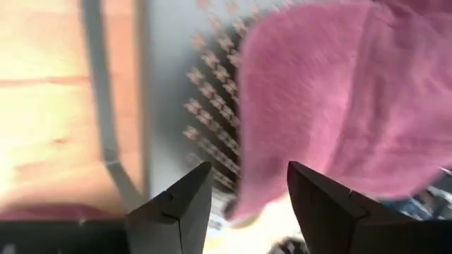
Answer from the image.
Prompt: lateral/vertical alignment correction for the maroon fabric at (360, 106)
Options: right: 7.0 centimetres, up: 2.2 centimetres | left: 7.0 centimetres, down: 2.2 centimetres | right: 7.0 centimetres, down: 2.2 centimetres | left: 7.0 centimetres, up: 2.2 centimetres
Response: right: 7.0 centimetres, up: 2.2 centimetres

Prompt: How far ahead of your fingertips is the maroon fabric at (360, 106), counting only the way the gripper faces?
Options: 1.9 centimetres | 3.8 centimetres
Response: 3.8 centimetres

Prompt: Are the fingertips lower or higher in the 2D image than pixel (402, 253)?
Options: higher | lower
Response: higher

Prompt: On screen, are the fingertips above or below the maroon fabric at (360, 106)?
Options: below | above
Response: below

